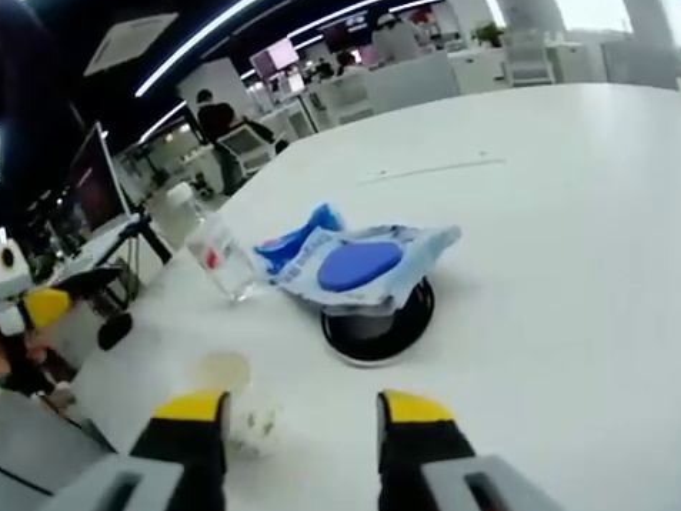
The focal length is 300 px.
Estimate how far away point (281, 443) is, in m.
0.215
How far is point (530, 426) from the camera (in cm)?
13.2
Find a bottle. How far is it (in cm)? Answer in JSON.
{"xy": [212, 243], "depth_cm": 36.2}
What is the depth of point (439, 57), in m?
0.997
